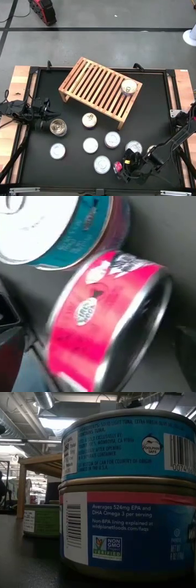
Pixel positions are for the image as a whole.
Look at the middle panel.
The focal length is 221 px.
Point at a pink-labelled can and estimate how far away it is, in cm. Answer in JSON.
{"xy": [103, 329], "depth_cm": 9.2}
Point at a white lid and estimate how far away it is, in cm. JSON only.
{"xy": [46, 217], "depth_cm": 11.9}
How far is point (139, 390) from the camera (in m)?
0.168
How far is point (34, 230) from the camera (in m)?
0.124
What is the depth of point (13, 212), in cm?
13.5
